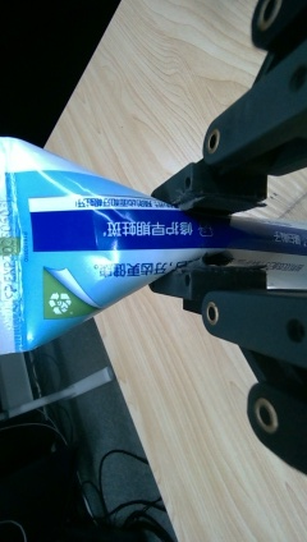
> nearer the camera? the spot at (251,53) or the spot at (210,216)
The spot at (210,216)
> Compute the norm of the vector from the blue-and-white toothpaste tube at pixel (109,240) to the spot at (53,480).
Around 1543 mm
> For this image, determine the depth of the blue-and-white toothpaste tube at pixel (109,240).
Around 78 mm
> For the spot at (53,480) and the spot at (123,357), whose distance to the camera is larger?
The spot at (53,480)
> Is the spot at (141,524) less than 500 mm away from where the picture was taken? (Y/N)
N
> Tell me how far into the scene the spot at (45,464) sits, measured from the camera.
Around 1180 mm
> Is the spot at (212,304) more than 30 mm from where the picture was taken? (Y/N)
Y
